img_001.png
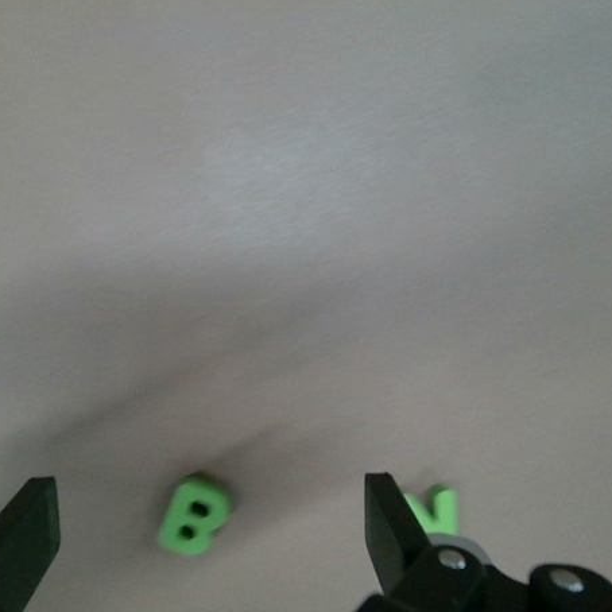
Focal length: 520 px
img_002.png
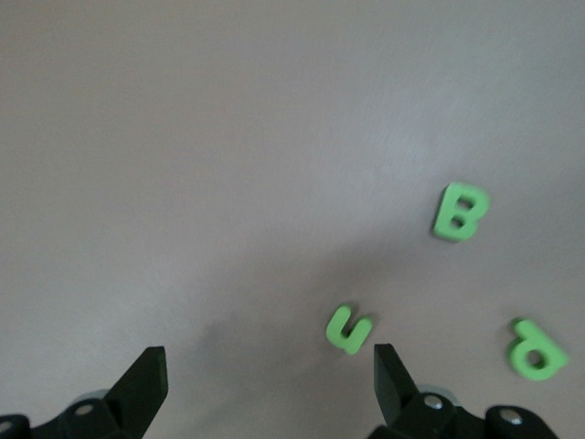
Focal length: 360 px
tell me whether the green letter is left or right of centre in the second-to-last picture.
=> left
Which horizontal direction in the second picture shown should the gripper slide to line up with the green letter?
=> right
